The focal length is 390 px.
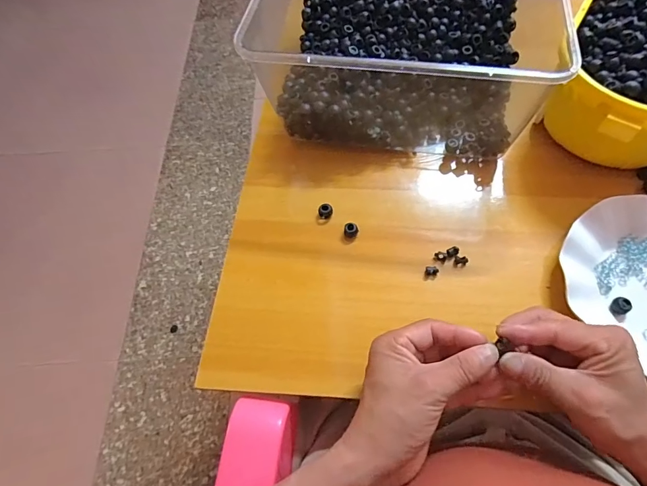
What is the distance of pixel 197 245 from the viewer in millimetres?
1024

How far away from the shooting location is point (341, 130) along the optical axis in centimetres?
43.3

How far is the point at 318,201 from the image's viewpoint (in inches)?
17.43

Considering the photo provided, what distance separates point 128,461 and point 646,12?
1063 mm

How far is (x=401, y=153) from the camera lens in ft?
1.517

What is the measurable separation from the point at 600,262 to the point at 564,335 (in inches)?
5.64

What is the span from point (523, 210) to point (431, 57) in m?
0.214

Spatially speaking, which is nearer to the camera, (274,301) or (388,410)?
(388,410)

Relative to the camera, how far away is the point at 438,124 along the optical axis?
1.500 feet

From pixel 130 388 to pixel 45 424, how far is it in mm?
387

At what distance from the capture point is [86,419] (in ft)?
3.826

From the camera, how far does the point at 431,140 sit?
459 millimetres

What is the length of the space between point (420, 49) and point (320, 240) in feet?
0.874

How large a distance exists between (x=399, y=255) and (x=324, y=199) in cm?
10.8

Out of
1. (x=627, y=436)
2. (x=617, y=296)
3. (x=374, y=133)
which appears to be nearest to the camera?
(x=627, y=436)

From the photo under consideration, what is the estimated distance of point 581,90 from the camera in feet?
1.194

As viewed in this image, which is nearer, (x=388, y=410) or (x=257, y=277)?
(x=388, y=410)

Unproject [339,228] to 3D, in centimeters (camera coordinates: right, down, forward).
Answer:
(1.8, -1.6, 42.5)

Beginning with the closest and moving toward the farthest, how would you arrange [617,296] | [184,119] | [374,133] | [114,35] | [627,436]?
1. [627,436]
2. [617,296]
3. [374,133]
4. [184,119]
5. [114,35]

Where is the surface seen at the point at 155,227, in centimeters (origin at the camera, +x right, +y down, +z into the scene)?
(-43.3, -4.2, 105.4)

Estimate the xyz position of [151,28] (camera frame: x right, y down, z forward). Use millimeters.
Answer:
(-663, -833, 1550)

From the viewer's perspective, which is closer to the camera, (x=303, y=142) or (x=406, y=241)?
(x=406, y=241)

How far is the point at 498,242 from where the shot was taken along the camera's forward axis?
0.399 metres
